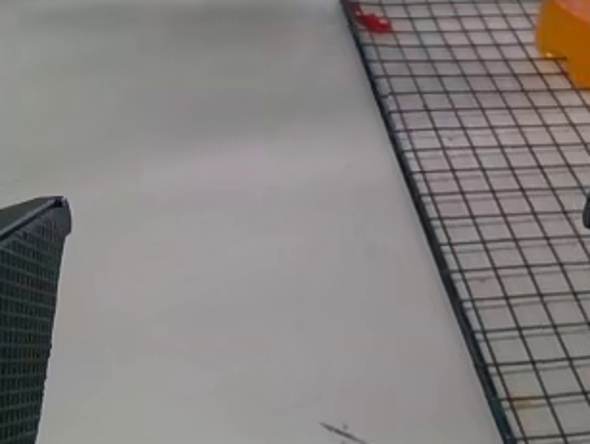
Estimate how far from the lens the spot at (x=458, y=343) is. The depth is 25.6cm.
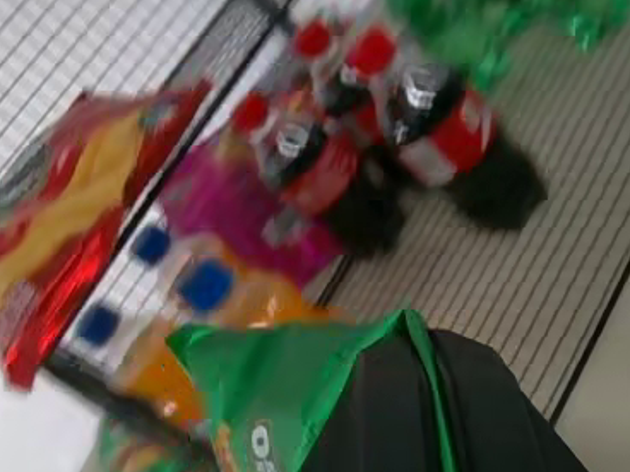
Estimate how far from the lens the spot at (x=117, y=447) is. The depth is 59.2cm.
